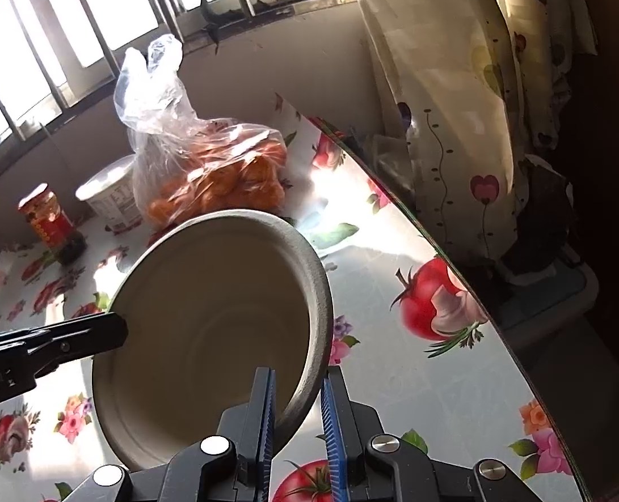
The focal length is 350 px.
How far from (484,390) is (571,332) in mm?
811

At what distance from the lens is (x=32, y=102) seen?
0.56 meters

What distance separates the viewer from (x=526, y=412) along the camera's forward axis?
0.16 metres

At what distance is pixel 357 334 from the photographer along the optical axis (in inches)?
9.81

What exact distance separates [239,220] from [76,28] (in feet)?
2.54

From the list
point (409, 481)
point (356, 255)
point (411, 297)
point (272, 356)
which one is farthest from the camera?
point (356, 255)

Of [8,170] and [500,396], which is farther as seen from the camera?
[8,170]

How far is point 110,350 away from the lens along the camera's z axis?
15.0 cm

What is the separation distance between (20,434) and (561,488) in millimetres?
488

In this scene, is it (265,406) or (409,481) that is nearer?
(409,481)

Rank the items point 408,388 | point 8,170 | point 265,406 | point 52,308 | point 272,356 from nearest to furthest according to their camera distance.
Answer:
point 265,406, point 272,356, point 408,388, point 52,308, point 8,170

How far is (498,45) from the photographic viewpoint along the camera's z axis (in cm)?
36.6

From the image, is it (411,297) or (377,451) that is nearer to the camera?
(377,451)

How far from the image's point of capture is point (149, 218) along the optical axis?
44.1 centimetres

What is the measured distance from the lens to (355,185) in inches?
14.43

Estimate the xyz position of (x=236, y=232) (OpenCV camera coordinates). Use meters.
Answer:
(-0.036, -0.010, 0.172)

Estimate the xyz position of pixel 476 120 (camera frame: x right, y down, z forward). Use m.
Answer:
(0.217, -0.174, 0.397)

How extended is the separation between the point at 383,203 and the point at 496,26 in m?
0.33

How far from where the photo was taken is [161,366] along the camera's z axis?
17.1 centimetres

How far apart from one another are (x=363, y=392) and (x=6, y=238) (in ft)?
3.00

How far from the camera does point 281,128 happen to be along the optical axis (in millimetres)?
566

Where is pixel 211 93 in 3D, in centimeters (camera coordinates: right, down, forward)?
(-18.6, -31.1, 61.3)

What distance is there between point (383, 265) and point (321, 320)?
0.18 metres
